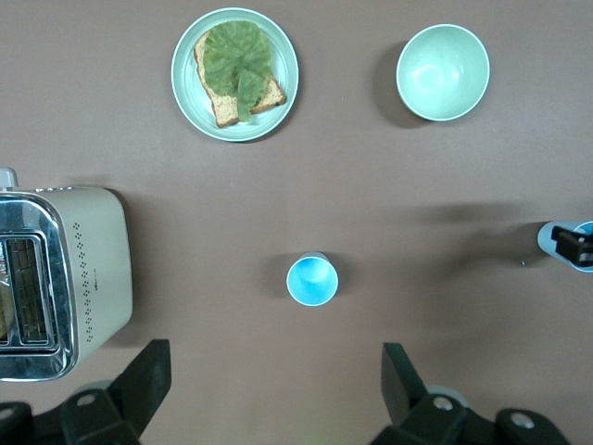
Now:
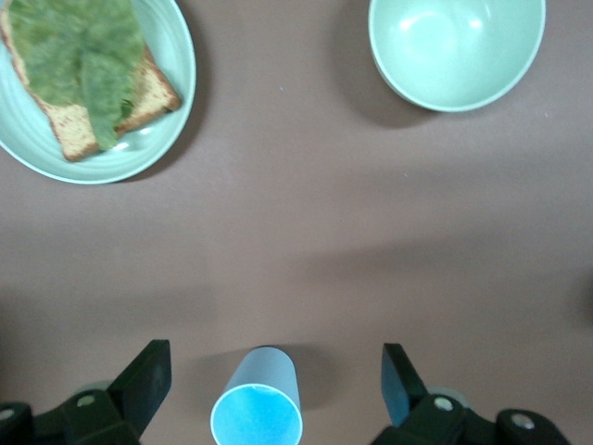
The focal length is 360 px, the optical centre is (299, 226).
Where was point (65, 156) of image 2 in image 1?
[217, 123]
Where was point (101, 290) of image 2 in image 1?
[219, 207]
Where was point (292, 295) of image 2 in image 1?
[333, 221]
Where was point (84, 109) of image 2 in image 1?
[232, 99]
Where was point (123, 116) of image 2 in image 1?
[255, 105]
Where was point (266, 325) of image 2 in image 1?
[315, 239]
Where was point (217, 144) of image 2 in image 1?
[301, 126]
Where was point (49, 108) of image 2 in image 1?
[213, 96]
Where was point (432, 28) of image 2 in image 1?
[431, 73]
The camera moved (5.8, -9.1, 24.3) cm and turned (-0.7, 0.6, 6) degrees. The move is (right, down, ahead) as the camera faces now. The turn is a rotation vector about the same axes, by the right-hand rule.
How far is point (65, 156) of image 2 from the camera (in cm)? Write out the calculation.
In image 1: (217, 123)
Lens distortion: small
With the camera's turn undone = (217, 123) rotated by (0.7, -0.6, -6) degrees = (202, 127)
Disparity in x = 202 - 65 = 137 px
Pixels from centre = 202 - 299 = -97 px
Depth = (focal length × move right - pixels from centre × move ahead) / disparity = (360 × 5.8 - (-97) × 24.3) / 137 = (2088 - (-2357.1)) / 137 = 4445.1 / 137 = 32.4 cm
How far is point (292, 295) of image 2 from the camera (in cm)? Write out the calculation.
In image 1: (333, 221)
Lens distortion: small
With the camera's turn undone = (333, 221) rotated by (0.7, -0.6, -6) degrees = (328, 213)
Disparity in y = 213 - 295 = -82 px
Pixels from centre = 213 - 226 = -13 px
Depth = (focal length × move down - pixels from centre × move ahead) / disparity = (360 × (-9.1) - (-13) × 24.3) / (-82) = (-3276 - (-315.9)) / (-82) = -2960.1 / (-82) = 36.1 cm
